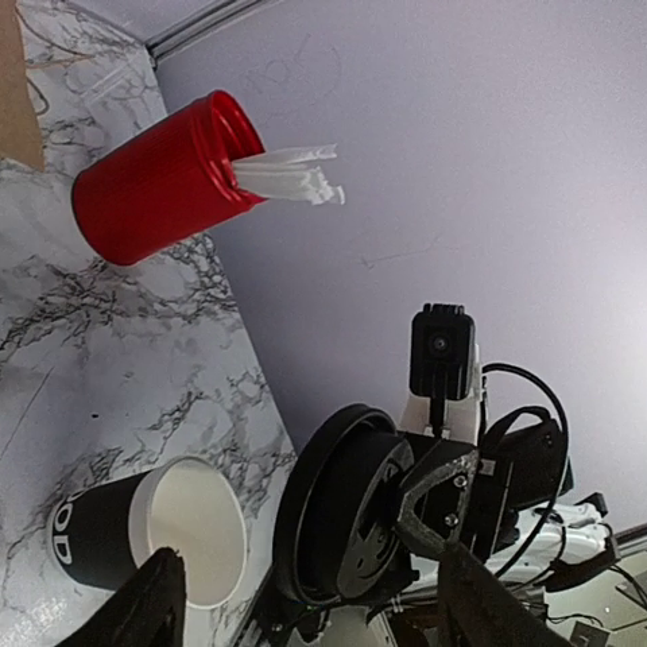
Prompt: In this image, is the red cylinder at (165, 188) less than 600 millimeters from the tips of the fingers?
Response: Yes.

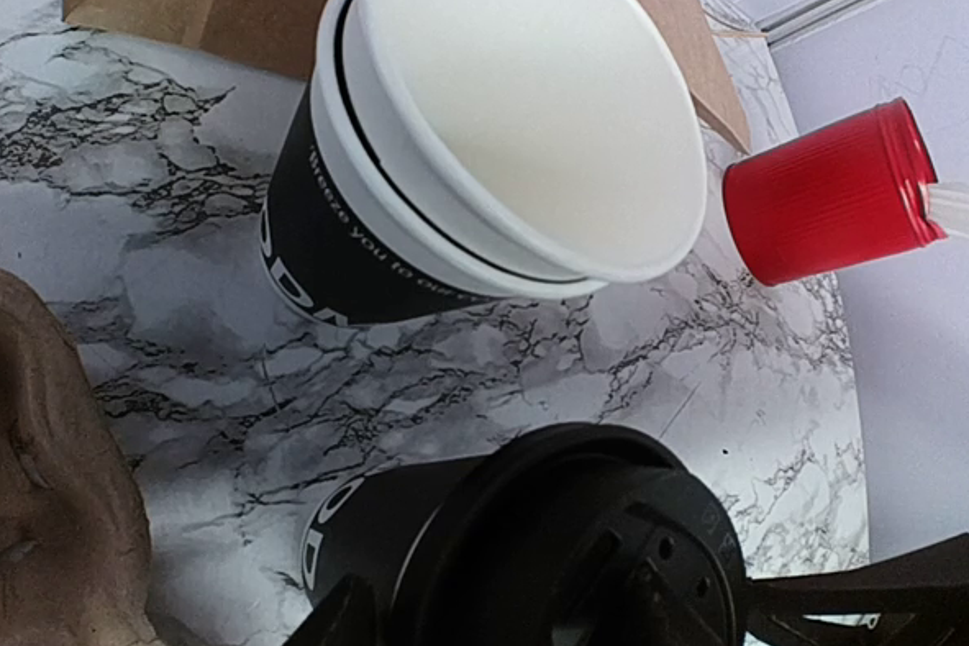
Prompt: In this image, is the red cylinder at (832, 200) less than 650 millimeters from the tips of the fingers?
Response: Yes.

